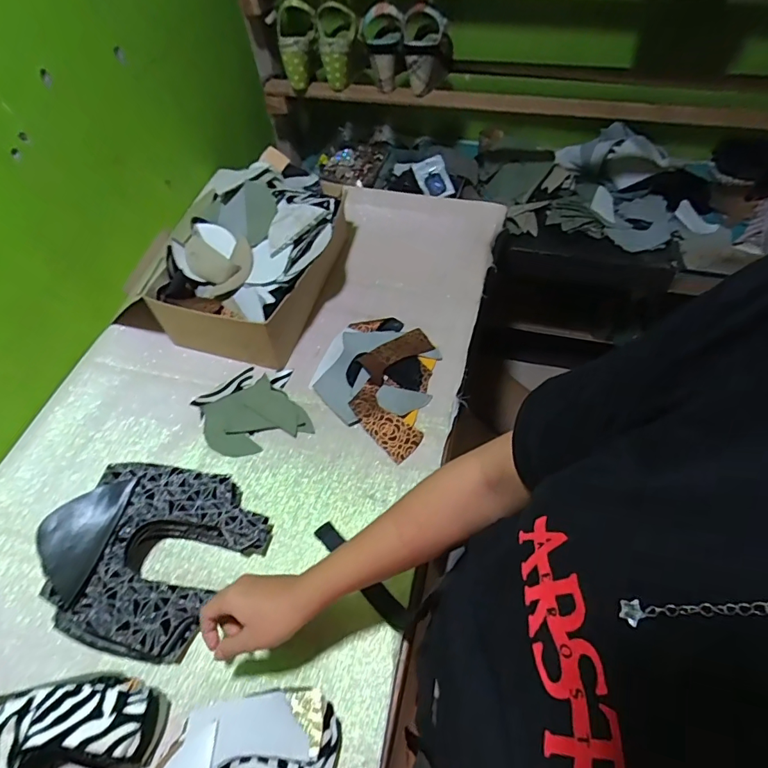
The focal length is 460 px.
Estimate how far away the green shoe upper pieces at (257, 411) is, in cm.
67.5
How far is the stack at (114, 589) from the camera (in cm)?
53.0
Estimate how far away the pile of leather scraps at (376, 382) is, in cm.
70.2
